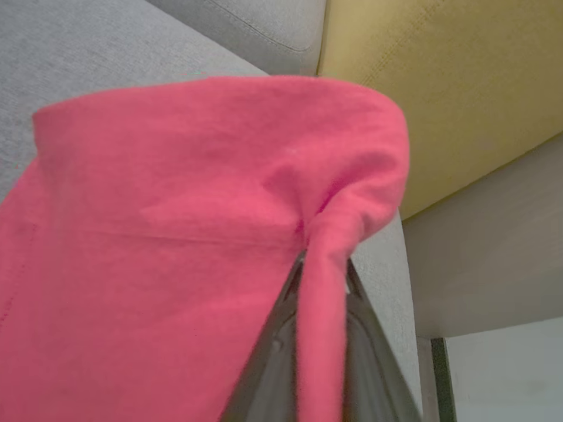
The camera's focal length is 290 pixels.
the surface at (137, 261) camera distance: 6 in
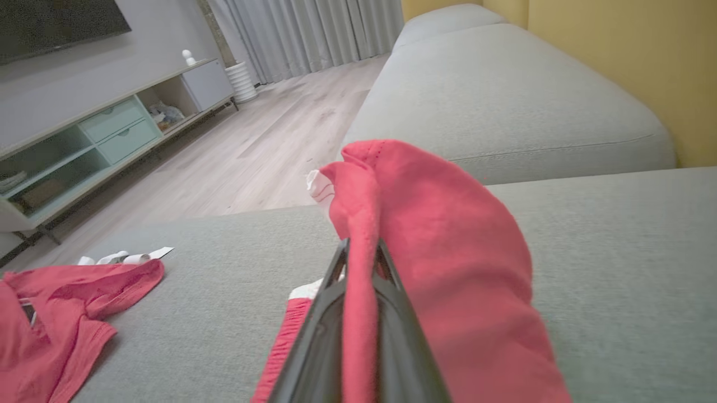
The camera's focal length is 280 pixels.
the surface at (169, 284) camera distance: 12 in
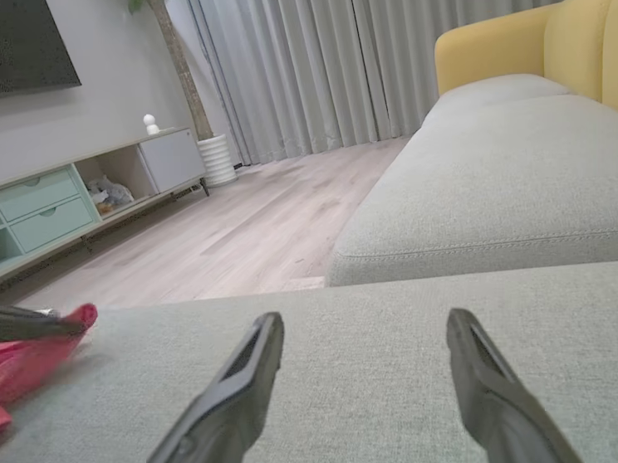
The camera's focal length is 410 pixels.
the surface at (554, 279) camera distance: 11 in
